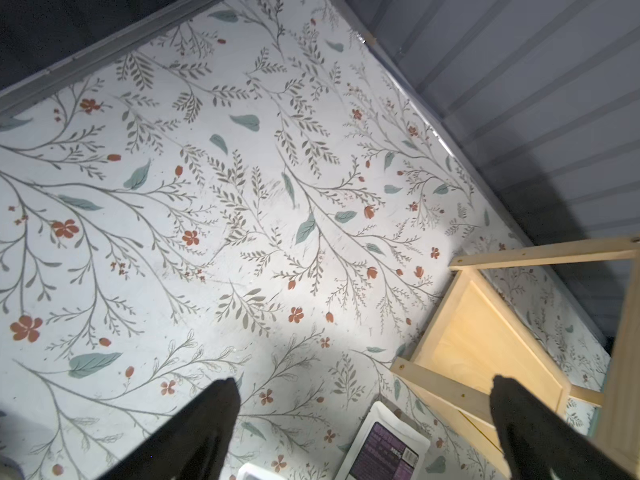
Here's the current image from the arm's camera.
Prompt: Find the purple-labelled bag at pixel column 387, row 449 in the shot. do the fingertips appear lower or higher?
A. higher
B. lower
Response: A.

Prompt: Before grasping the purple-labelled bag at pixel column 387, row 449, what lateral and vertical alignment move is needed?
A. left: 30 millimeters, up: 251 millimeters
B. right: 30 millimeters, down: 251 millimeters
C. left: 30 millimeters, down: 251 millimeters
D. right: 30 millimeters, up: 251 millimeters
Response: B.

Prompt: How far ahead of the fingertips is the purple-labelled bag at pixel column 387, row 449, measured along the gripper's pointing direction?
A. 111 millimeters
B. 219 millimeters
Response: A.

